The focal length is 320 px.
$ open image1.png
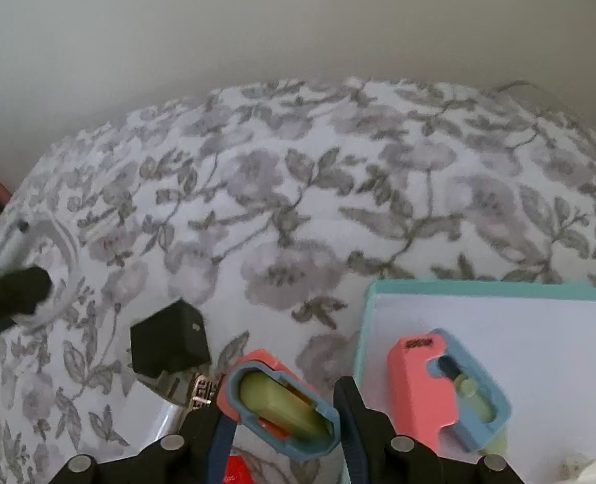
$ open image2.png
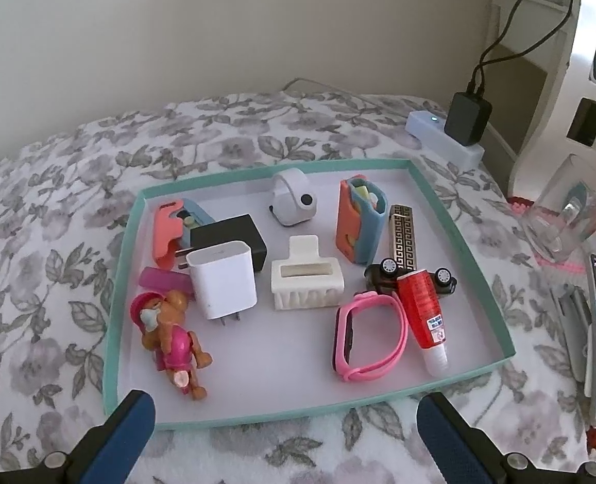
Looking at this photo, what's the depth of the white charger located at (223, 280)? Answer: 0.203 metres
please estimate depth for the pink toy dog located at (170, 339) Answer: 0.181 metres
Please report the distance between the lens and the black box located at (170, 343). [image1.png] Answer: 0.189 metres
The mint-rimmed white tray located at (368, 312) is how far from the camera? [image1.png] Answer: 0.172 metres
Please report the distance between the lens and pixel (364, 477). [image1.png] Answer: 0.060 metres
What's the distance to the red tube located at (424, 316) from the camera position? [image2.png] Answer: 0.198 metres
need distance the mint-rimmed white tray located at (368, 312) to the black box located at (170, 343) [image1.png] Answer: 0.128 metres
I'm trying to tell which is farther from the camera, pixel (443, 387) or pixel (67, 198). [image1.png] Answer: pixel (67, 198)
